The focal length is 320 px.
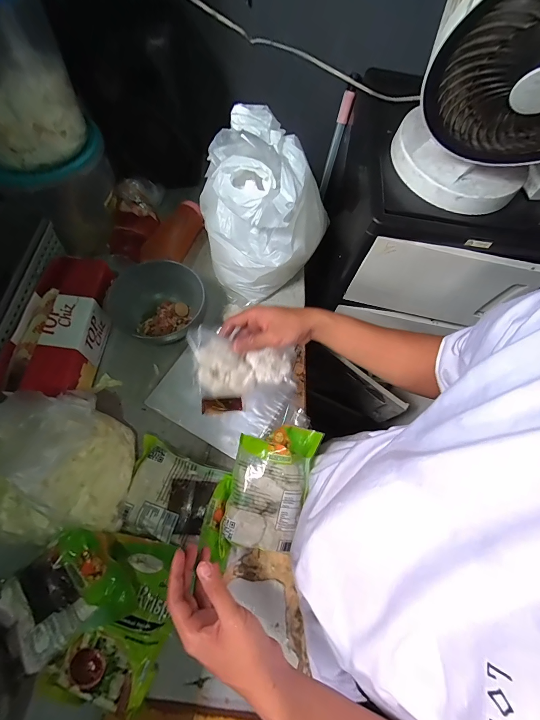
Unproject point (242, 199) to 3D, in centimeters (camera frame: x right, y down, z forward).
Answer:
(-4.5, -26.1, 52.1)

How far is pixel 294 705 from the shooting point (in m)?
0.271

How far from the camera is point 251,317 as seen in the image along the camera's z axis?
0.440m

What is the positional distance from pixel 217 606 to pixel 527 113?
611 mm

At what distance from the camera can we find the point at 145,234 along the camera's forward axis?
66.4 centimetres

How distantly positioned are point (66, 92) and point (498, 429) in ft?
2.346

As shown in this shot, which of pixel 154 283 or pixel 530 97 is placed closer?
pixel 530 97

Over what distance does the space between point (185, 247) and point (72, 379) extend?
351mm

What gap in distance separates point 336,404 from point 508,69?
967 millimetres

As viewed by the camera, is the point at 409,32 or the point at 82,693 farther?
the point at 409,32

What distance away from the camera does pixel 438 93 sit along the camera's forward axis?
38.1cm

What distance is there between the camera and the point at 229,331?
0.447 meters

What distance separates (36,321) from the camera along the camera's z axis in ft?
1.697

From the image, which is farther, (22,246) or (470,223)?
(22,246)

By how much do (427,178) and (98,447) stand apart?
620mm

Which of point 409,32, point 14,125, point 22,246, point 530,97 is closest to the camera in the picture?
point 530,97

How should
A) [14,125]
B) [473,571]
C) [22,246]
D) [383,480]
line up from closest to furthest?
1. [473,571]
2. [383,480]
3. [14,125]
4. [22,246]

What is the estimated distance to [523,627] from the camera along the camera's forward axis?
0.603ft

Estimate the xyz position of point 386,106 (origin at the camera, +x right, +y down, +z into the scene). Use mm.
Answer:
(205, -446, 563)

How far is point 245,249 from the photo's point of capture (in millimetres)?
578

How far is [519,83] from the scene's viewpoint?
33.8cm

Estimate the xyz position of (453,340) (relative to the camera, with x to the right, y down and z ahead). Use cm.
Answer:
(21.6, -2.3, 37.6)

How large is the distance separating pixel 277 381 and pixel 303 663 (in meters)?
0.372
